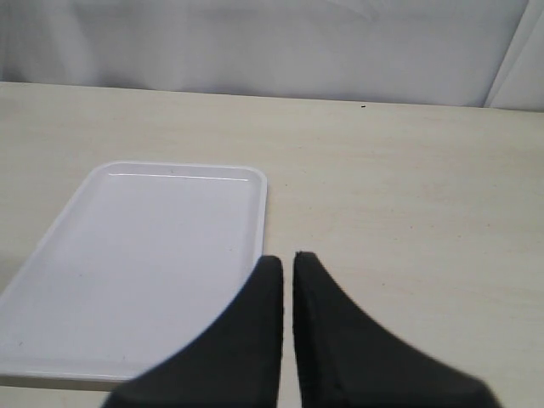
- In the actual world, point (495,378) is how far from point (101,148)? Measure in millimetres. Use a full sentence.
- Measured in 3D, the distance from point (495,378) to point (101,148) is 509 mm.
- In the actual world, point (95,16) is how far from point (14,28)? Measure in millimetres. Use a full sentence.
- Measured in 3D, the distance from point (95,16) to point (14,28) is 149 mm.
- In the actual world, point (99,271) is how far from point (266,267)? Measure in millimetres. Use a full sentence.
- Measured in 3D, the distance from point (99,271) to point (266,267) is 326 mm.
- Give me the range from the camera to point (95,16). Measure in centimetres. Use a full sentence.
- Relative to the camera, point (95,16) sits at a depth of 68.9 cm.
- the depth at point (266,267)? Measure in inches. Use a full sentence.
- The range from the camera to point (266,267) is 4.1 in.
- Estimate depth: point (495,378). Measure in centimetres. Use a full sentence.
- Measured from the camera, point (495,378) is 31.8 cm away.
